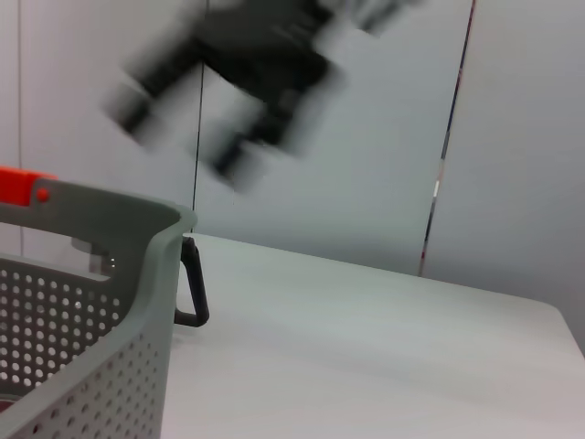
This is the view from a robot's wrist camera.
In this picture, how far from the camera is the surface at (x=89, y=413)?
248 millimeters from the camera.
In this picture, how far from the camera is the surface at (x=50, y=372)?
406 millimeters from the camera.
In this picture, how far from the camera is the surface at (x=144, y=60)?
724 millimeters from the camera.
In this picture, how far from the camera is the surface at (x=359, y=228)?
911 millimeters from the camera.
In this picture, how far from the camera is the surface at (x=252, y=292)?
721 millimeters from the camera.
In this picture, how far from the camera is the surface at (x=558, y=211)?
842 millimeters from the camera.
